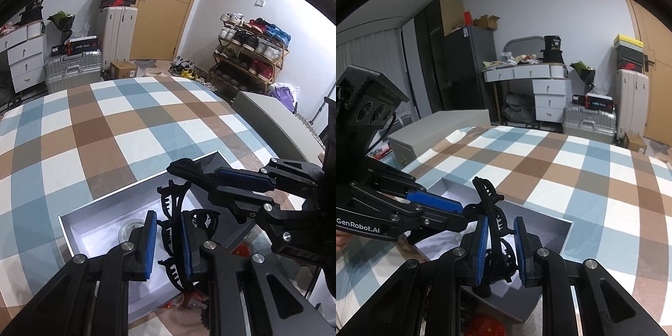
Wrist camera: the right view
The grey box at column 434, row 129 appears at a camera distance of 20.4 in.
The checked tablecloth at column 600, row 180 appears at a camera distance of 10.2 in.
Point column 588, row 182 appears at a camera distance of 10.3 in.
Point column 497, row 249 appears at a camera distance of 4.2 in.
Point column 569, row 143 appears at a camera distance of 15.6 in.
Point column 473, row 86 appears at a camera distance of 71.6 in.
